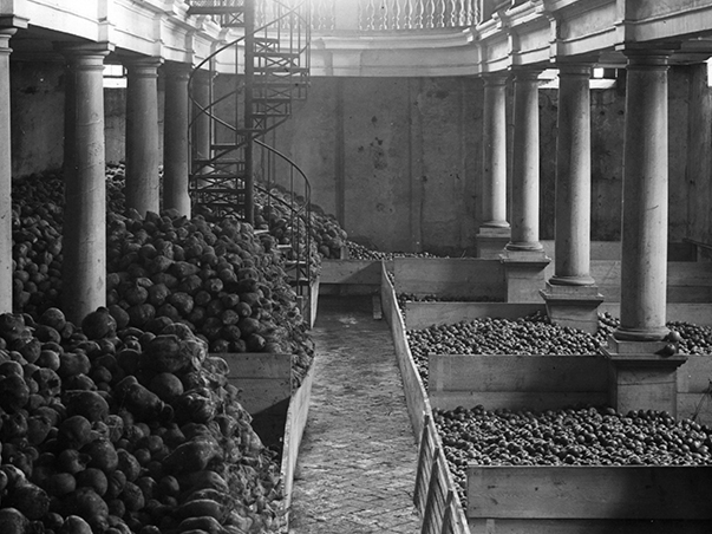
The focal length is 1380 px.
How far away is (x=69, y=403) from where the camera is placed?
827 cm

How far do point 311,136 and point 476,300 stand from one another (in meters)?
7.81

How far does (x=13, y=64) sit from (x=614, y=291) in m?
9.54

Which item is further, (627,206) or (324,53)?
(324,53)

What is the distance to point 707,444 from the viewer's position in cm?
1206

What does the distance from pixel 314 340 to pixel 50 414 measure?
1095 cm

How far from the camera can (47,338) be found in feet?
32.1

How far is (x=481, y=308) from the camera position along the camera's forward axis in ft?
57.1

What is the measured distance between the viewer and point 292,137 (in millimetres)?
27161

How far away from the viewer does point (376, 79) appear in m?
27.1

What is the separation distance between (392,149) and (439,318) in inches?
417

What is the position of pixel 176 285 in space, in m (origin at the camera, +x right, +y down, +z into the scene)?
(-1.78, 0.18, 13.60)

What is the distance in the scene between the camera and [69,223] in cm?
1217

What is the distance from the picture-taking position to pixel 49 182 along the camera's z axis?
19.1 m

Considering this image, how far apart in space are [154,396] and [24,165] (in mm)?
13125

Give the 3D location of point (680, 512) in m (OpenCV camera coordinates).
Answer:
(2.32, 1.75, 9.88)

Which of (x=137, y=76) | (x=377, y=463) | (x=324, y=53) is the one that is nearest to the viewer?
(x=377, y=463)

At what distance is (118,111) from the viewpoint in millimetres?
25715

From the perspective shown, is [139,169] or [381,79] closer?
[139,169]

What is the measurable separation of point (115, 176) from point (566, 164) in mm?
8420

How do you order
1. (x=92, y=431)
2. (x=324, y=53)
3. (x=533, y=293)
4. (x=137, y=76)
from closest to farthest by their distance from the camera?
(x=92, y=431) < (x=137, y=76) < (x=533, y=293) < (x=324, y=53)

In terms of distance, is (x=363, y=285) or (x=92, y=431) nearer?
(x=92, y=431)

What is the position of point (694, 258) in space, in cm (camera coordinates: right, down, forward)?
(554, -14, 2271)
